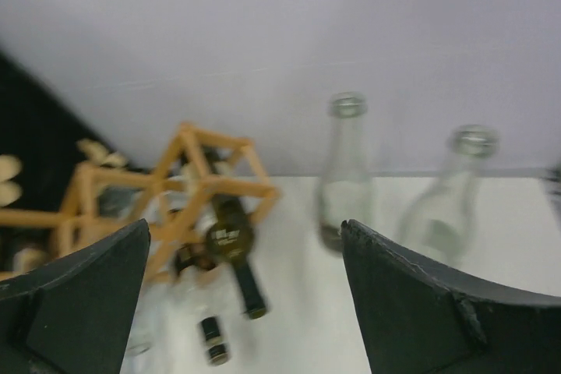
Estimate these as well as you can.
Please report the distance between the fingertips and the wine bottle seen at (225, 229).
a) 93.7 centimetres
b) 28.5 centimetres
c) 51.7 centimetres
b) 28.5 centimetres

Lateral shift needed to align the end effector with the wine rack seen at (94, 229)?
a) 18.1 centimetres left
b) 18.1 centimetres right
a) 18.1 centimetres left

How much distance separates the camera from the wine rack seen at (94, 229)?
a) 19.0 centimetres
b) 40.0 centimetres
b) 40.0 centimetres

